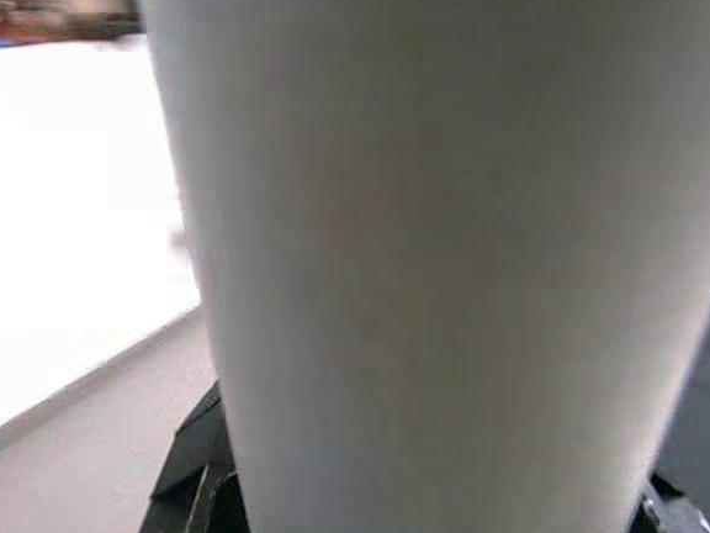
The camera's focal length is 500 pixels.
**Question:** Please tell me the depth of pixel (669, 495) as seen from the camera. In centimetres, please. Reply in plain English.
**Answer:** The depth is 6.4 centimeters.

**Question:** How much distance separates the camera from pixel (261, 137)? In centimetres, please. Reply in plain English.
**Answer:** The camera is 4.0 centimeters from pixel (261, 137).

**Question:** What is the depth value of pixel (573, 370)? In centimetres, please. Reply in plain English.
**Answer:** Pixel (573, 370) sits about 4.8 centimeters away.

**Question:** Pixel (669, 495) to pixel (329, 85), how far? In centimetres, please. Reply in plain English.
**Answer:** About 6.6 centimeters, straight-line.

**Question:** Pixel (285, 170) — depth? In centimetres, please. Reply in plain English.
**Answer:** About 4.1 centimeters.

**Question:** Find the distance between pixel (329, 85) and the camera. In centimetres, please. Reply in plain English.
**Answer:** Approximately 3.7 centimeters.

